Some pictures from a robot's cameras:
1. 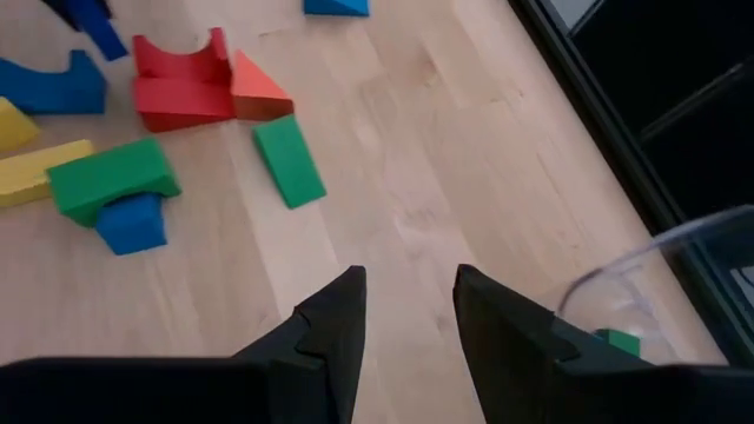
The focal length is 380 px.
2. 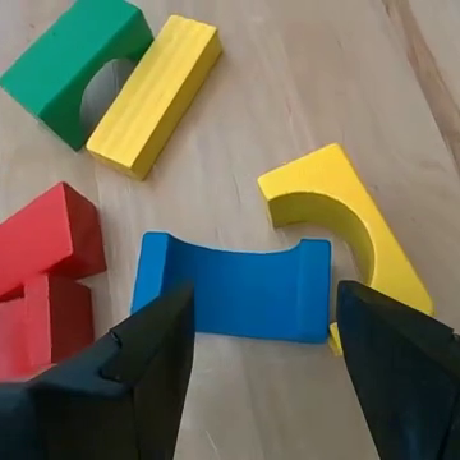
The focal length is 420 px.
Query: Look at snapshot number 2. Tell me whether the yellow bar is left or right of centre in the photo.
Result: left
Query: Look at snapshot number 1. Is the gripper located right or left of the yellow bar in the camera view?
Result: right
